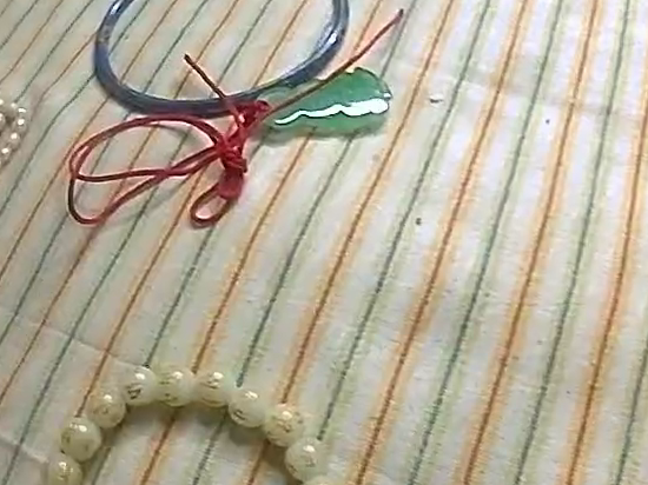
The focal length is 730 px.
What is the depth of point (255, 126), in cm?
16.2
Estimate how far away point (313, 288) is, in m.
0.14
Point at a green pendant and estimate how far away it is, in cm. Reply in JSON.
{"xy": [354, 100], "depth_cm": 16.4}
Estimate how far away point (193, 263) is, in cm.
15.0
